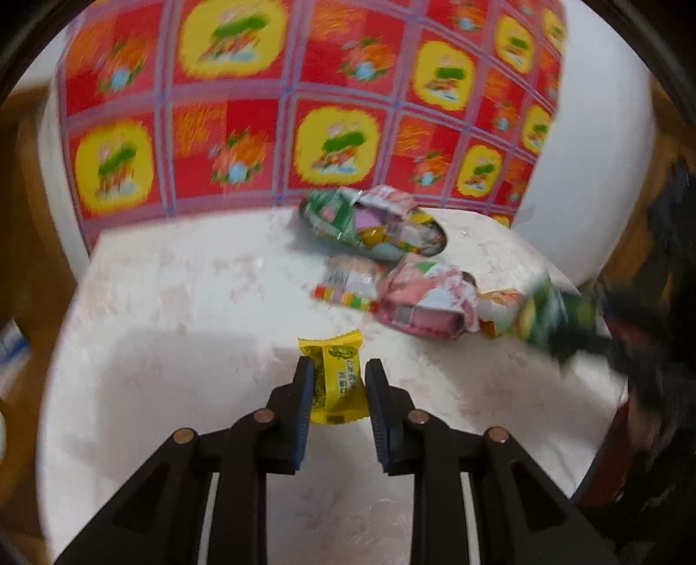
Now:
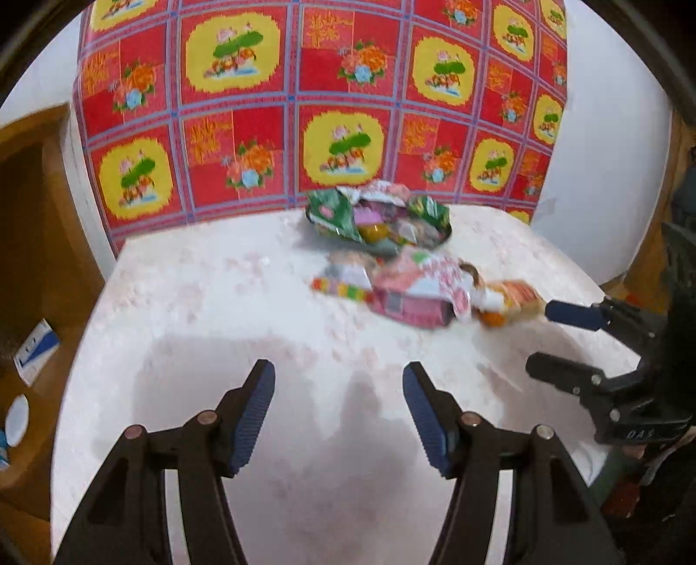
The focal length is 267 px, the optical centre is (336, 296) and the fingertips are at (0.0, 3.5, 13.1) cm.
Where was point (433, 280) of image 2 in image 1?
[443, 292]
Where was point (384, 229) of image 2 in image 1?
[380, 232]
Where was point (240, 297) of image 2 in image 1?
[234, 305]
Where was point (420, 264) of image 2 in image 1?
[426, 274]
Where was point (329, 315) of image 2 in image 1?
[333, 325]
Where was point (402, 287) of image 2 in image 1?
[413, 300]
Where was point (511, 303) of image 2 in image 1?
[510, 313]
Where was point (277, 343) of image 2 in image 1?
[281, 356]
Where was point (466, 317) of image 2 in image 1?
[474, 329]
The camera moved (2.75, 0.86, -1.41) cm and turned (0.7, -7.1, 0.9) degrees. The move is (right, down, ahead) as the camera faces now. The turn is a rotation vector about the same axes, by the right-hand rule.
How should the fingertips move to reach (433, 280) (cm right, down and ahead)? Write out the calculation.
Same point in image 1: (443, 292)
Lens distortion: small
Corrected for the turn = (443, 292) rotated by (-0.7, 7.1, -0.9) degrees = (484, 293)
Disparity in x = 484 − 433 = 51 px
Pixels from centre = 484 − 336 = 148 px
Depth = (focal length × move right − pixels from centre × move ahead) ÷ disparity = (267 × 2.75 − 148 × (-1.41)) ÷ 51 = (734.25 − (-208.68)) ÷ 51 = 942.93 ÷ 51 = 18.5 cm
Right of the camera ≈ 7.0 cm
Down from the camera ≈ -1.1 cm
Offset = (right, down, depth) − fingertips = (7.0, -1.1, 18.5) − (0.0, 3.5, 13.1) = (7.0, -4.6, 5.4) cm
Is that point where the fingertips would close? no
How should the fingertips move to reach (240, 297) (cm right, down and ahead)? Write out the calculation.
Same point in image 1: (234, 305)
Lens distortion: small
Corrected for the turn = (234, 305) rotated by (-0.7, 7.1, -0.9) degrees = (271, 309)
Disparity in x = 271 − 240 = 31 px
Pixels from centre = 271 − 336 = -65 px
Depth = (focal length × move right − pixels from centre × move ahead) ÷ disparity = (267 × 2.75 − (-65) × (-1.41)) ÷ 31 = (734.25 − 91.65) ÷ 31 = 642.6 ÷ 31 = 20.7 cm
Right of the camera ≈ -7.9 cm
Down from the camera ≈ 0.2 cm
Offset = (right, down, depth) − fingertips = (-7.9, 0.2, 20.7) − (0.0, 3.5, 13.1) = (-7.9, -3.3, 7.6) cm
Is that point where the fingertips would close? no
